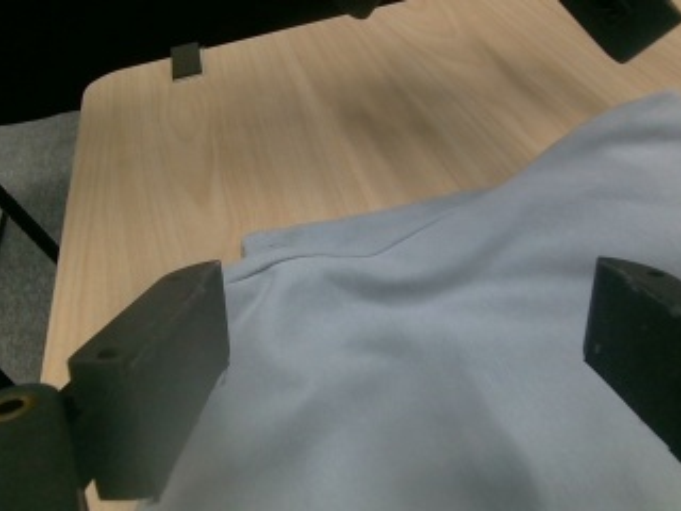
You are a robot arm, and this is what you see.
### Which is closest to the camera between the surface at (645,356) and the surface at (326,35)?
The surface at (645,356).

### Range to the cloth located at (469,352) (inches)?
Around 6.5 in.

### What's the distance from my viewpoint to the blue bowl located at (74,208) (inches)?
I don't see the blue bowl anywhere in the frame.

